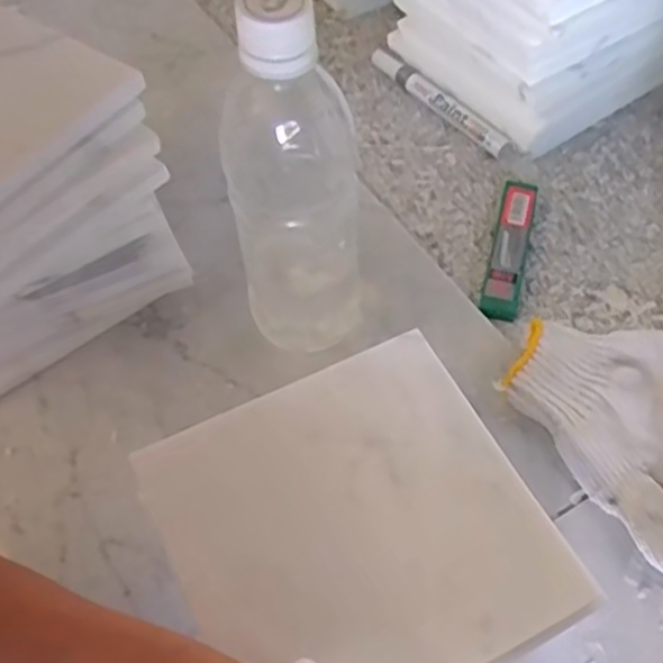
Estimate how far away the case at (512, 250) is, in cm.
49.4
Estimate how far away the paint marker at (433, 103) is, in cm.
56.9
